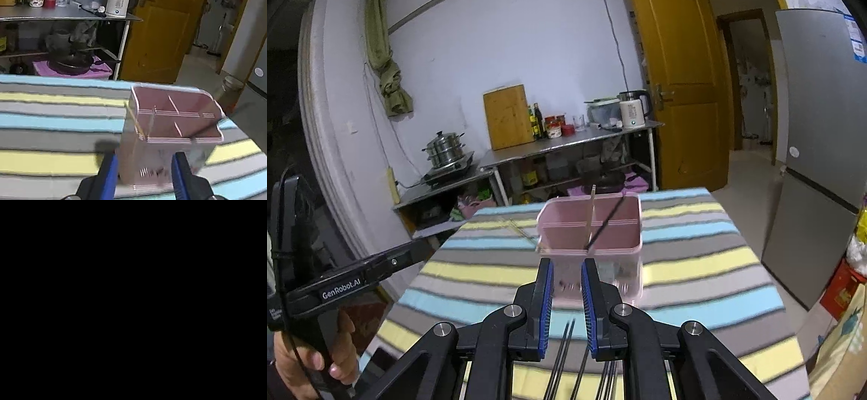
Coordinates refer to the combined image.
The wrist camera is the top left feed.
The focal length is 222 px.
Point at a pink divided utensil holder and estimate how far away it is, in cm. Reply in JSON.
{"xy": [170, 123], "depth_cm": 34.5}
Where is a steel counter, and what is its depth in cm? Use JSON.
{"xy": [46, 15], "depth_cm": 109.1}
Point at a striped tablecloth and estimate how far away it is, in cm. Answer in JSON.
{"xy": [13, 132], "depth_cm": 36.2}
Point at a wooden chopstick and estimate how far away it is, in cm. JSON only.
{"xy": [137, 123], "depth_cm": 30.9}
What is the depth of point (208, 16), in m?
3.651
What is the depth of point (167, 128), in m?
0.349
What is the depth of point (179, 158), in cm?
10.9
